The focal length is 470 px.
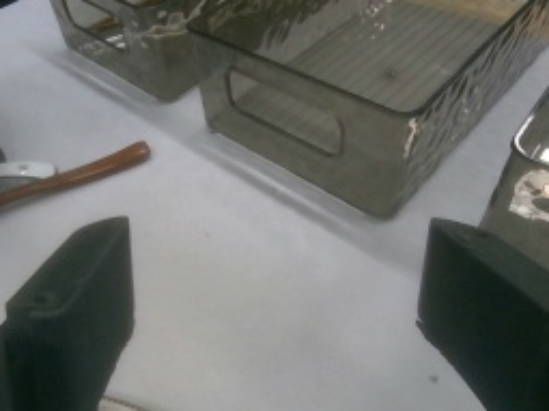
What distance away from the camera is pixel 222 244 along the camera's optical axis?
26.6cm

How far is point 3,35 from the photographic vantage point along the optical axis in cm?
43.7

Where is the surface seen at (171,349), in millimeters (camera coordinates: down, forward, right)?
(71, 224, -51)

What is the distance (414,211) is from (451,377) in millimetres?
97

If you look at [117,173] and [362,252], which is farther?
[117,173]

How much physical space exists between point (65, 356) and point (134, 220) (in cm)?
22.5

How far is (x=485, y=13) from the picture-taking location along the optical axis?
41.3 cm

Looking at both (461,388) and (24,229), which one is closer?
(461,388)

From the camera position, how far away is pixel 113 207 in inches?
11.28

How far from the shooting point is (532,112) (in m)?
0.210

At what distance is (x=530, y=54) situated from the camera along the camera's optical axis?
351 mm

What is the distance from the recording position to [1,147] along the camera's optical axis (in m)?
0.328

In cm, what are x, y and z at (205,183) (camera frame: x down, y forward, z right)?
(-1.4, 29.8, -4.5)

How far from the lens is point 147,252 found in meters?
0.264

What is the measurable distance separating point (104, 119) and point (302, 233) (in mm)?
182

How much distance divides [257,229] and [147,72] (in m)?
0.157

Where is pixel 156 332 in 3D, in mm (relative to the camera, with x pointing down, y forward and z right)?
(64, 230, -60)

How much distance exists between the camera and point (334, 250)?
0.856 feet

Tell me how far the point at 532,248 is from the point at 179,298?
170 mm

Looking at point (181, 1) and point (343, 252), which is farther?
point (181, 1)

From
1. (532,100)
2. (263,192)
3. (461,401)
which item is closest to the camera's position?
(461,401)

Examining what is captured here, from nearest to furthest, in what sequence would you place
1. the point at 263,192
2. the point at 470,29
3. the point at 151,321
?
the point at 151,321, the point at 263,192, the point at 470,29

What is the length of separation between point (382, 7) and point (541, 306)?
1.363ft
